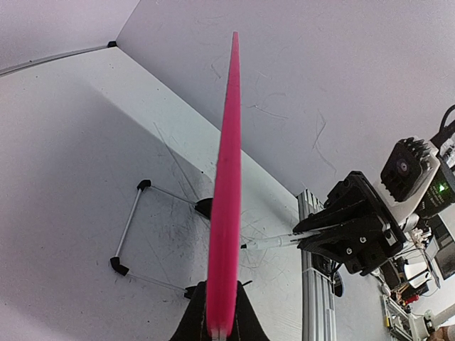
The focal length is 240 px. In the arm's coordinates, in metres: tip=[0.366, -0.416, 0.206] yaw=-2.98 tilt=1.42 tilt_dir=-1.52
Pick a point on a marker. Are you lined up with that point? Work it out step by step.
Marker: at (289, 239)
Where the gripper would land if it went straight down: (106, 337)
Gap right in the image ≈ 0.083 m
Gap up in the image ≈ 0.072 m
Image right, in the arm's axes = (cos(yaw), sin(yaw)) = (cos(-2.98), sin(-2.98)) = (-0.987, -0.161)
Image up, in the arm's axes = (-sin(yaw), cos(yaw)) = (0.161, -0.987)
Move = gap right × image right + gap up × image up = 0.083 × (-0.987, -0.161) + 0.072 × (0.161, -0.987) = (-0.070, -0.084) m
New position = tip + move = (0.366, -0.416) + (-0.070, -0.084) = (0.296, -0.500) m
Distance to move = √((-0.070)² + (-0.084)²) = 0.109 m
Lined up (within 0.02 m)? 0.109 ≥ 0.02, so no
